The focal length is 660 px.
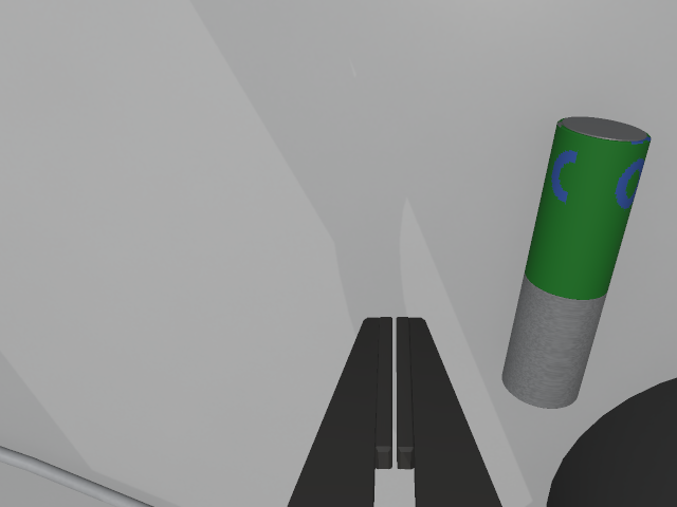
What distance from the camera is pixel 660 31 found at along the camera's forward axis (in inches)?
3.95

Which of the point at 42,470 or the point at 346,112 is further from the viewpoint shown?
the point at 42,470

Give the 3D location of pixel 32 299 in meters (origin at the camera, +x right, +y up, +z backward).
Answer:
(-0.062, -0.009, -0.137)

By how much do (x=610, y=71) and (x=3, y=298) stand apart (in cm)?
12.3

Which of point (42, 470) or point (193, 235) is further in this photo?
point (42, 470)

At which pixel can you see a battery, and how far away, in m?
(572,257), 0.103 m

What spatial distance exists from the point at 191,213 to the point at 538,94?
0.214ft

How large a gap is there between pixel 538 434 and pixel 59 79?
115 mm

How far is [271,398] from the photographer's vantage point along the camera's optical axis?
0.14 meters

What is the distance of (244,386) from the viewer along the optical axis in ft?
0.46

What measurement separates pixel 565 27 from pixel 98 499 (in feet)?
0.46

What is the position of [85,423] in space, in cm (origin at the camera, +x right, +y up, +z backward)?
(-5.6, -3.8, -15.0)

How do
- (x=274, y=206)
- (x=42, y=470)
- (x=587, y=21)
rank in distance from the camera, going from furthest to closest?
(x=42, y=470) → (x=274, y=206) → (x=587, y=21)

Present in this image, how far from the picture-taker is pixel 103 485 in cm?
15.8

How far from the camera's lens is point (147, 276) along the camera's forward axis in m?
0.13

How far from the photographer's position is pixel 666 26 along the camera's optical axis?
0.10 m

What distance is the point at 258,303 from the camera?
0.430 feet

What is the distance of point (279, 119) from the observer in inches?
4.50
